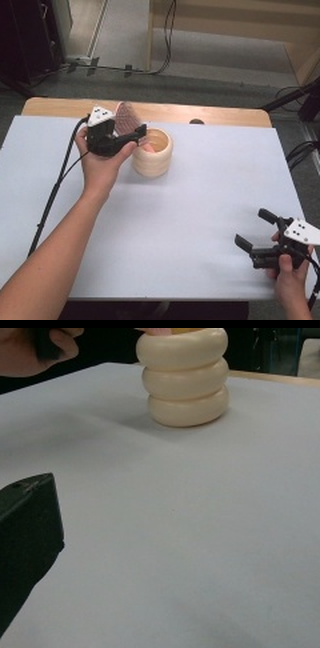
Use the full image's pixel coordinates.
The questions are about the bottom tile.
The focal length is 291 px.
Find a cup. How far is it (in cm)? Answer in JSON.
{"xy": [187, 377], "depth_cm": 30.9}
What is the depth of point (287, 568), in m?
0.167
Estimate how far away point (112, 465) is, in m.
0.290
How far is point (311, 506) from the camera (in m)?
0.207
